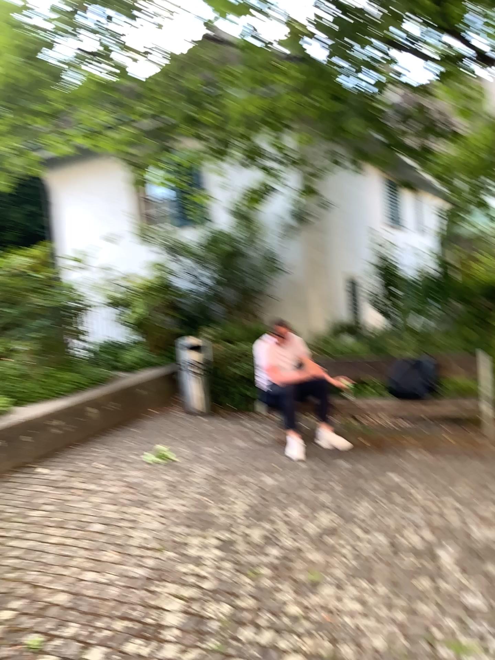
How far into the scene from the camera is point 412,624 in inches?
81.8

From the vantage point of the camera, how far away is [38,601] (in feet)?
8.07

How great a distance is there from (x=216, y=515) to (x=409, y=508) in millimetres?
1107

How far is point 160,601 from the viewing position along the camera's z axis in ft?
7.81

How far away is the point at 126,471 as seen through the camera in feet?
13.4

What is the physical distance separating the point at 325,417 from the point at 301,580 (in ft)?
8.05

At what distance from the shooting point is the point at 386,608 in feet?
7.17

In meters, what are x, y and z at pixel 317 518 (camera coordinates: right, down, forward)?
(0.40, 1.09, 3.06)

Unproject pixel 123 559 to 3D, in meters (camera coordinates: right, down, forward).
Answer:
(-0.62, 1.20, 2.77)

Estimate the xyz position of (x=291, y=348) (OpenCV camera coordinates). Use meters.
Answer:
(0.40, 0.22, 4.84)

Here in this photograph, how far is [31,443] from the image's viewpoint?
4.75m

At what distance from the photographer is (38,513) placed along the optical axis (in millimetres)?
3449

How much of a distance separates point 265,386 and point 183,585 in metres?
2.37

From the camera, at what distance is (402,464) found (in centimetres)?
379

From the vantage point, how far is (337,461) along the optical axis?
13.0 ft

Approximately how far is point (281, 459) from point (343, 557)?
153cm
